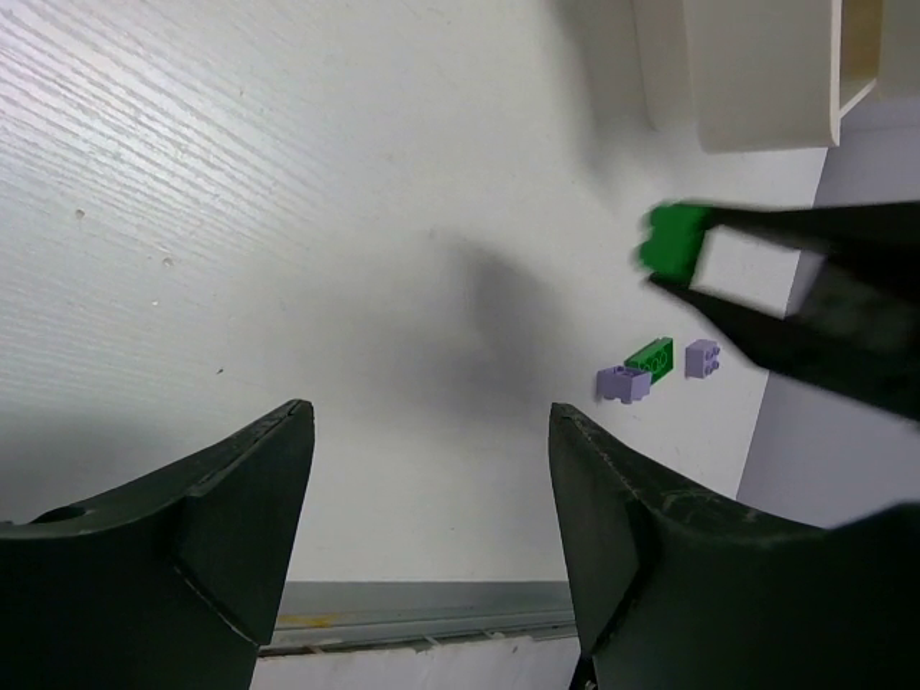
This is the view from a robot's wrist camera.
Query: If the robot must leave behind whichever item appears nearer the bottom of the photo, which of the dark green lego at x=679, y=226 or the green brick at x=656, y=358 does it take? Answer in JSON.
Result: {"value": "the dark green lego"}
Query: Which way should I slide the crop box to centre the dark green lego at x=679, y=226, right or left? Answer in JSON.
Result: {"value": "right"}
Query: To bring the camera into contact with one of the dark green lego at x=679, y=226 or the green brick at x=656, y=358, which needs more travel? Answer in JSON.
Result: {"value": "the green brick"}
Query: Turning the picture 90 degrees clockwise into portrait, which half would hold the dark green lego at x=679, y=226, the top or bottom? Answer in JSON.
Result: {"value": "bottom"}
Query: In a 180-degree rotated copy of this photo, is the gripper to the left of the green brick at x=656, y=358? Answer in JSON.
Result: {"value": "no"}
